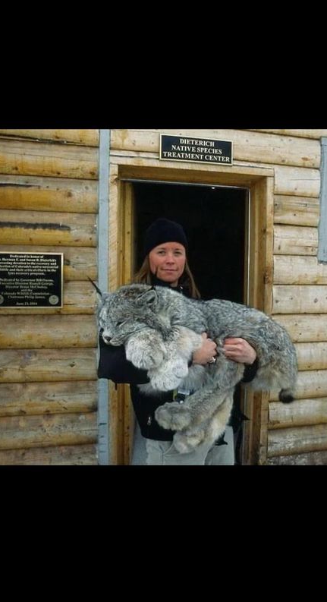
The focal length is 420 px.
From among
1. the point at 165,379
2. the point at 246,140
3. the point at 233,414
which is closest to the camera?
the point at 165,379

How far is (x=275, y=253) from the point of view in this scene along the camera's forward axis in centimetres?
378

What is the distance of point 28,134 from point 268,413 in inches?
123

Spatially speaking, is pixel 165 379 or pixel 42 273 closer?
pixel 165 379

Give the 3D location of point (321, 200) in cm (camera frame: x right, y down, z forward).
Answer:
(147, -94, 389)

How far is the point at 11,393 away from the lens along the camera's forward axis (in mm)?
3305

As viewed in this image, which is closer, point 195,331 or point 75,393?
point 195,331

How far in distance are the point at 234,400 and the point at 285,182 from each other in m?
2.01

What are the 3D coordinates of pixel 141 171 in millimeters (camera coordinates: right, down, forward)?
(-184, -1081, 3515)

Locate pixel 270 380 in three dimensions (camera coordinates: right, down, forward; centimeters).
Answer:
(74, 55, 288)

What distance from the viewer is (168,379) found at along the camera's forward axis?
2.41 meters

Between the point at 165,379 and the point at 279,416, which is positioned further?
the point at 279,416

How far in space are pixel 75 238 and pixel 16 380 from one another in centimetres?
122

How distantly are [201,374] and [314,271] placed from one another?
1820mm

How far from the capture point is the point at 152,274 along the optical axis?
9.73 feet

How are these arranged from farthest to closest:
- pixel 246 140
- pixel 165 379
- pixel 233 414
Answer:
pixel 246 140, pixel 233 414, pixel 165 379

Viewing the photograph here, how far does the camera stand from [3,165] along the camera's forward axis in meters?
3.22

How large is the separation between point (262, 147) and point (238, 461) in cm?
286

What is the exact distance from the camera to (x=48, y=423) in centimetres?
338

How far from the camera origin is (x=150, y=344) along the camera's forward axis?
2.38m

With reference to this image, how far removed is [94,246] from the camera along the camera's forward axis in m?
3.39

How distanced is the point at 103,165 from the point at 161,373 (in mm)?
1849

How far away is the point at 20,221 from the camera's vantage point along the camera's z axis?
3.26m
